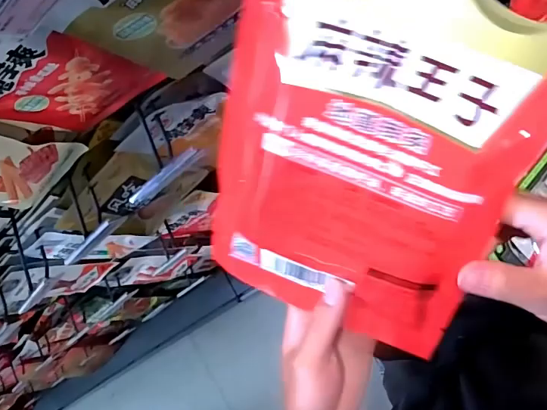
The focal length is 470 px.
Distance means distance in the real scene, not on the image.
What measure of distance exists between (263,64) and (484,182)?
134mm

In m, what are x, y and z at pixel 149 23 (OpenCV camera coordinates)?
(-0.110, -0.155, 0.371)

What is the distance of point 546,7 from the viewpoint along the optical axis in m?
0.587

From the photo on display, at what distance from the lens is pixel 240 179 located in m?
0.289

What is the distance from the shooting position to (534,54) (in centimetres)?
19.5

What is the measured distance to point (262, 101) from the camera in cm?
25.7

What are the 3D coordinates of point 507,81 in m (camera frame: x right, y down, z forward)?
(0.112, -0.064, 0.205)

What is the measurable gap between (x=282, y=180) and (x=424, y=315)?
127 millimetres

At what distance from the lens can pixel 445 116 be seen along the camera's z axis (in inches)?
8.65

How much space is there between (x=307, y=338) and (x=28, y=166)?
399 millimetres

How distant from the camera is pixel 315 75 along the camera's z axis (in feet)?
0.771

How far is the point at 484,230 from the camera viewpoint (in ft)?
0.819

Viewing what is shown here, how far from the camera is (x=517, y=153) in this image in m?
0.225

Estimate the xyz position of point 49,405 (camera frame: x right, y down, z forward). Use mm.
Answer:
(-940, 753, 1608)

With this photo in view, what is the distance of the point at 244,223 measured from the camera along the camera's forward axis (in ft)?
1.003

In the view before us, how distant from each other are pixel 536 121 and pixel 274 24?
145 millimetres
